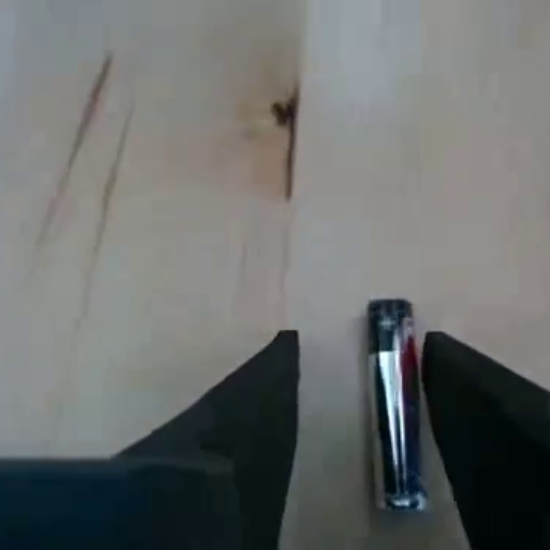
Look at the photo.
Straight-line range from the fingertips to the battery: 19 millimetres.
